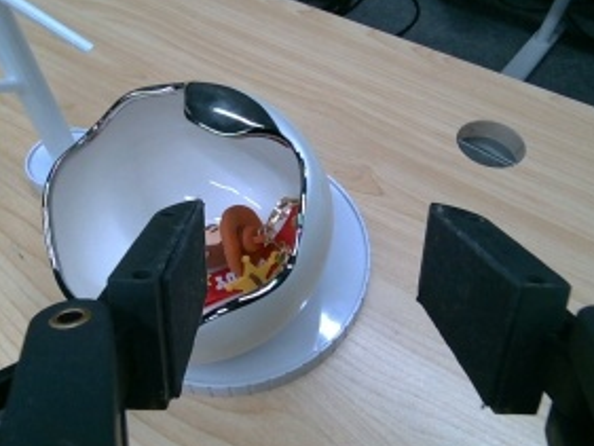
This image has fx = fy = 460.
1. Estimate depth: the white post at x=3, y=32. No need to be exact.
In this image, the depth of the white post at x=3, y=32 is roughly 23 centimeters.
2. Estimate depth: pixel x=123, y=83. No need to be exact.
In this image, the depth of pixel x=123, y=83 is roughly 39 centimeters.
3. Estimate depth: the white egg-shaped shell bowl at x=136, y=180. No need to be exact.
In this image, the depth of the white egg-shaped shell bowl at x=136, y=180 is roughly 25 centimeters.
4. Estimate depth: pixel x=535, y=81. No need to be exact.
In this image, the depth of pixel x=535, y=81 is roughly 139 centimeters.
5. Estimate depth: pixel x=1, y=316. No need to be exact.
In this image, the depth of pixel x=1, y=316 is roughly 26 centimeters.
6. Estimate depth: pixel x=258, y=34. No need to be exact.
In this image, the depth of pixel x=258, y=34 is roughly 43 centimeters.
